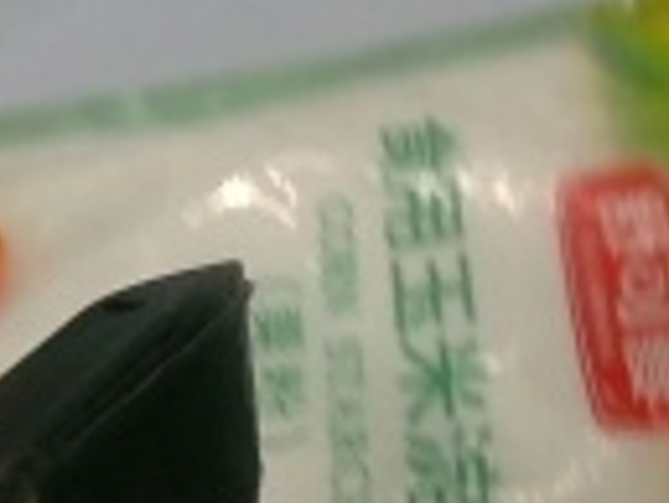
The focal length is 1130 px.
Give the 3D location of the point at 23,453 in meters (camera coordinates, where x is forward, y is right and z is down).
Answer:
(0.070, -0.017, 0.012)

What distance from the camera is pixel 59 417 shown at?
74 mm

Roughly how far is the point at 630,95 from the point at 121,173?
79 mm

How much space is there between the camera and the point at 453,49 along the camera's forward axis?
7.51 inches

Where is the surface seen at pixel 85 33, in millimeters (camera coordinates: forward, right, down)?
(267, -52, -48)

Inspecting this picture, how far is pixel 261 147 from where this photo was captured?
179 millimetres

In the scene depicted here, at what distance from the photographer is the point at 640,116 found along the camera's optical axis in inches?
6.66

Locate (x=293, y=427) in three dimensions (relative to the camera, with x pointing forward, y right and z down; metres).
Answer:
(0.149, -0.005, 0.023)

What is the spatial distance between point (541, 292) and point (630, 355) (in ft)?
0.050

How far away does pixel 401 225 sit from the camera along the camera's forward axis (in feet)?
0.531

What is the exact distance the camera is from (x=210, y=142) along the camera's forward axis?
18.5 cm

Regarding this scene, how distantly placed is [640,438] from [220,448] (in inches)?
2.64

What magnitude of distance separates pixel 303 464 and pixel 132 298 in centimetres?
6.0

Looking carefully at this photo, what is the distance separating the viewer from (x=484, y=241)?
6.19 inches

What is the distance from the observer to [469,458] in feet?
0.463

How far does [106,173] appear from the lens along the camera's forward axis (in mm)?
186

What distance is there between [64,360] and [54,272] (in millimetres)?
93

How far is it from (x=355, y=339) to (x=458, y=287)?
15 mm
